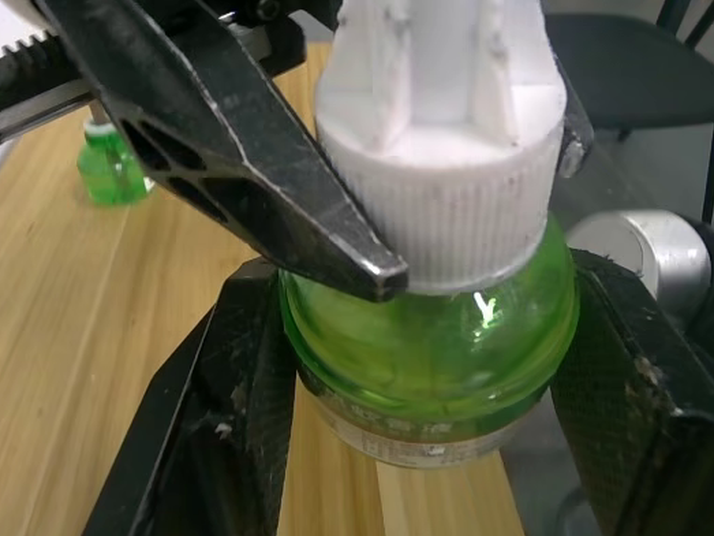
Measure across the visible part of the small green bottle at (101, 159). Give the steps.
Actual size ≈ 5.2 cm
Endpoints: (83, 132), (130, 204)
Apparent size = √((130 − 83)² + (204 − 132)²) = 86 px
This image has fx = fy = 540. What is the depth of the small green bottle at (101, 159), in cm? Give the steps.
Depth = focal length × actual size / apparent size = 540 × 5.2 / 86 = 32.7 cm
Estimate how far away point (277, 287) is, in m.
0.075
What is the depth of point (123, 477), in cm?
5.5
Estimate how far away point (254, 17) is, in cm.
11.5
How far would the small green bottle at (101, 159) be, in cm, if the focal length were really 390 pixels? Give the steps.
Depth = focal length × actual size / apparent size = 390 × 5.2 / 86 = 23.6 cm
